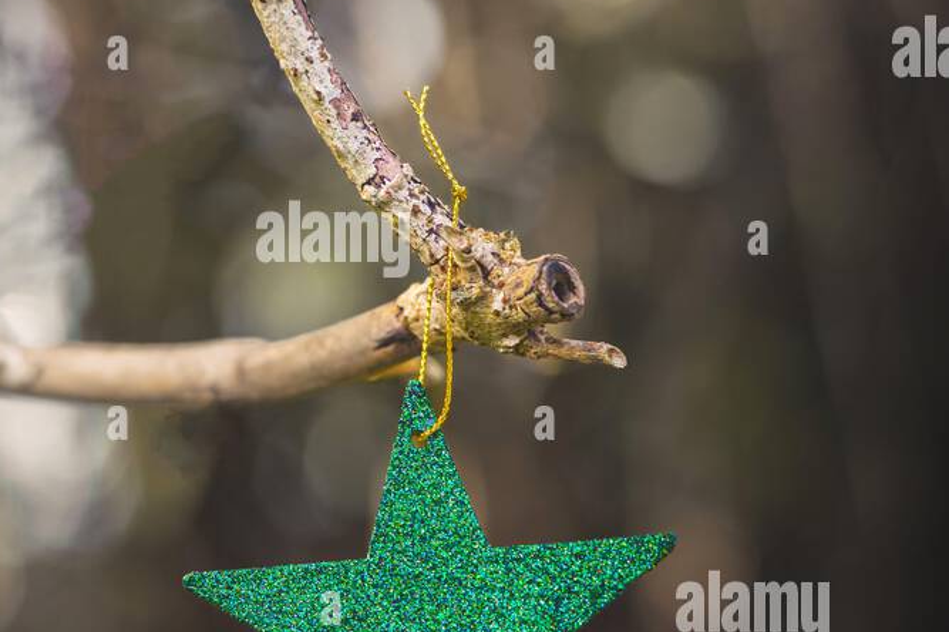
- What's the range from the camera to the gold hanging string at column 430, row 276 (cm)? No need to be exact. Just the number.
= 35
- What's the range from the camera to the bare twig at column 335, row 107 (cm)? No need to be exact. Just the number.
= 34
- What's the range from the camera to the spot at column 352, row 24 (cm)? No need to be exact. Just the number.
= 49
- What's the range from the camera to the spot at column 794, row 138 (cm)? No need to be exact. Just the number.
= 48
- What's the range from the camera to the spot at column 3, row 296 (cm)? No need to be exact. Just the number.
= 46
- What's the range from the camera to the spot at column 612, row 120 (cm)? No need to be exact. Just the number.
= 49
